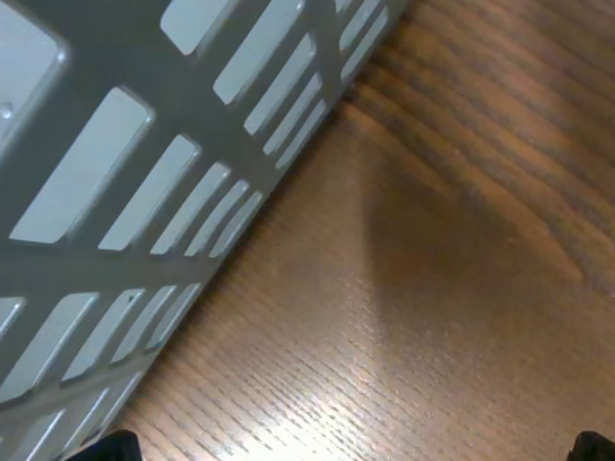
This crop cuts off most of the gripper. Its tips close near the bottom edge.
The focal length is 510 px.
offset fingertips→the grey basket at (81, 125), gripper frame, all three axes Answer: left by 0.037 meters, up by 0.060 meters, forward by 0.002 meters
